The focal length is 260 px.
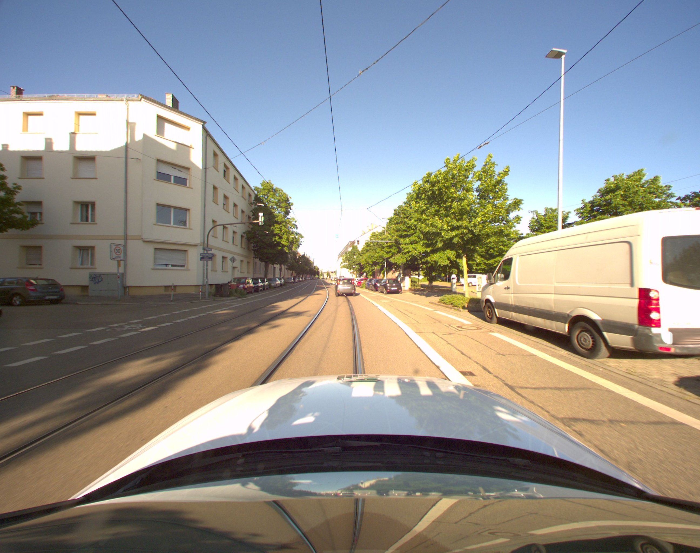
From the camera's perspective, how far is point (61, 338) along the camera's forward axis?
636cm

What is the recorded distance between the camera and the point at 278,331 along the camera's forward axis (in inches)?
290

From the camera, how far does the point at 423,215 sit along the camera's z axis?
14071 mm

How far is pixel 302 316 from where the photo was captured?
1030 centimetres

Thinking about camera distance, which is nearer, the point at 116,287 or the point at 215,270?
the point at 116,287

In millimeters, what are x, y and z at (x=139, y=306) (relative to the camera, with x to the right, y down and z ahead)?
(-10849, 1556, 13171)

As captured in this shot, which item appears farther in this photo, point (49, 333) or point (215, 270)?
point (215, 270)

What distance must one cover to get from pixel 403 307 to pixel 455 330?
18.3 feet

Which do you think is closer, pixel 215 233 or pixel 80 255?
pixel 80 255

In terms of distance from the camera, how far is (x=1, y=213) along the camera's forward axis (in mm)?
16311

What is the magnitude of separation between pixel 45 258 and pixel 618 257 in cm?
3002

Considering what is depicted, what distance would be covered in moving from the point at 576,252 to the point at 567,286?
0.72m

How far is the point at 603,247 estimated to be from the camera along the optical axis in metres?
4.72

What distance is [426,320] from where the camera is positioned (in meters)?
8.95

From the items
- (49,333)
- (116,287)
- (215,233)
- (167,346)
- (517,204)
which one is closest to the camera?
(167,346)

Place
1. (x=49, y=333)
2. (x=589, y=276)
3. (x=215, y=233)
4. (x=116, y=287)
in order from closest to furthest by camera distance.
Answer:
(x=589, y=276) < (x=49, y=333) < (x=116, y=287) < (x=215, y=233)

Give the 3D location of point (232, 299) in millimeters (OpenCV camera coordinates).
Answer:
(-8189, 1637, 17596)

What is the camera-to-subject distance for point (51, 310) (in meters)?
11.1

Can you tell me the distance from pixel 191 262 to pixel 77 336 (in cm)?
1554

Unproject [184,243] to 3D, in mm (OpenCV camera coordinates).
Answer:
(-13064, -2382, 20010)

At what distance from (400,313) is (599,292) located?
6700mm

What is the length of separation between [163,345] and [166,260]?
1733 centimetres

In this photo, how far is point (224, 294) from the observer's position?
1854cm
